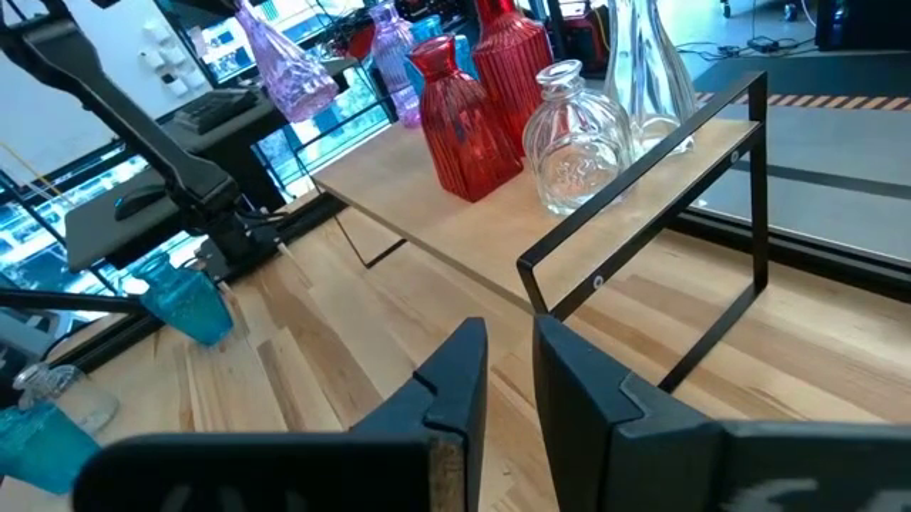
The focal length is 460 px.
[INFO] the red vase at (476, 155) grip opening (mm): 53
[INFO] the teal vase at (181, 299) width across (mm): 74
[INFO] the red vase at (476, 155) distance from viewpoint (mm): 338
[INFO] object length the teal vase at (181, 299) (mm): 135
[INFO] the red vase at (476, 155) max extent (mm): 114
